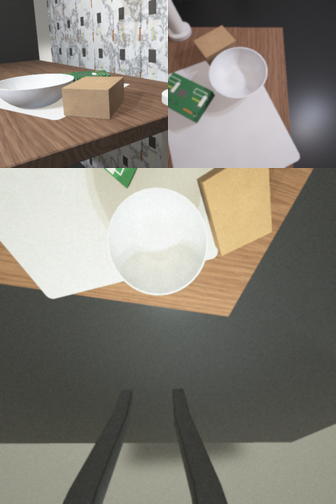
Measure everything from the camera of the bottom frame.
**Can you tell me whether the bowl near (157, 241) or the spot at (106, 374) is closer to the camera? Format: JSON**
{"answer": "bowl near (157, 241)"}

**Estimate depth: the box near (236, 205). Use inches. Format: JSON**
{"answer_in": 11.3}

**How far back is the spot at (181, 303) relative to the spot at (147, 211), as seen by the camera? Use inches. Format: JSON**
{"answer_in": 6.3}

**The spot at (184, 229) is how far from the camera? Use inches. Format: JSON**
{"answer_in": 13.7}

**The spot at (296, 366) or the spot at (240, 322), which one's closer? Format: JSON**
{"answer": "spot at (240, 322)"}

